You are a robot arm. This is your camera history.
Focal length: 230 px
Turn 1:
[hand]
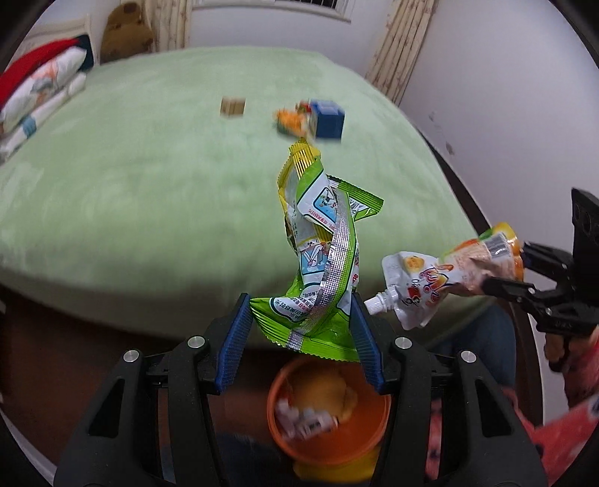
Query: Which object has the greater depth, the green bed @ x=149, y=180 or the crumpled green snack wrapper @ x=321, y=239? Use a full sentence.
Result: Of the green bed @ x=149, y=180 and the crumpled green snack wrapper @ x=321, y=239, the one sitting further away is the green bed.
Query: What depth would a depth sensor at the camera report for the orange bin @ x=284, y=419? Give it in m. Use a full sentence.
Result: Relative to the camera, the orange bin @ x=284, y=419 sits at a depth of 0.404 m.
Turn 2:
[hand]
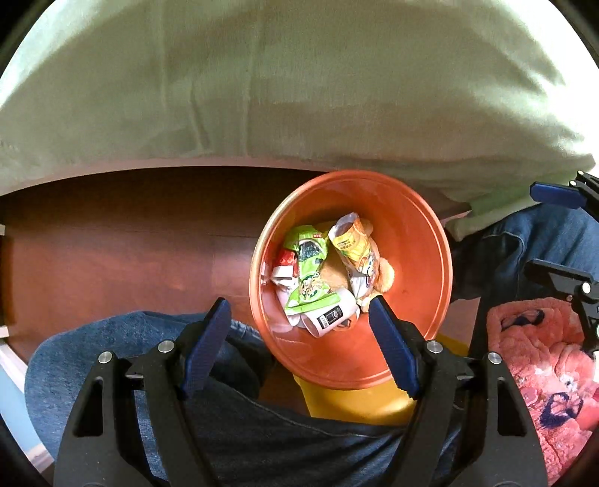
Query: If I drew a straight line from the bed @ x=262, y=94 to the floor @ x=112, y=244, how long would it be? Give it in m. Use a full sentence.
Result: As the crow flies, the bed @ x=262, y=94 to the floor @ x=112, y=244 is 0.527 m.
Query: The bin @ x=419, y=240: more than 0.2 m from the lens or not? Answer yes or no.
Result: Yes.
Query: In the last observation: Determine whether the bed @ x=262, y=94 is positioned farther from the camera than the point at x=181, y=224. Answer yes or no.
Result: No.
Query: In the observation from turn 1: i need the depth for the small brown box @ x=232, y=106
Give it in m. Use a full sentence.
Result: By my estimate, the small brown box @ x=232, y=106 is 0.365 m from the camera.
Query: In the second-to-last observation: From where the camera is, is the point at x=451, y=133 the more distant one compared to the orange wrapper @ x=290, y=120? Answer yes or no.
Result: Yes.
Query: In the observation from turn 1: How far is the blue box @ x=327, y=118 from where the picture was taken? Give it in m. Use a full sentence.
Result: The distance from the camera to the blue box @ x=327, y=118 is 0.332 m.
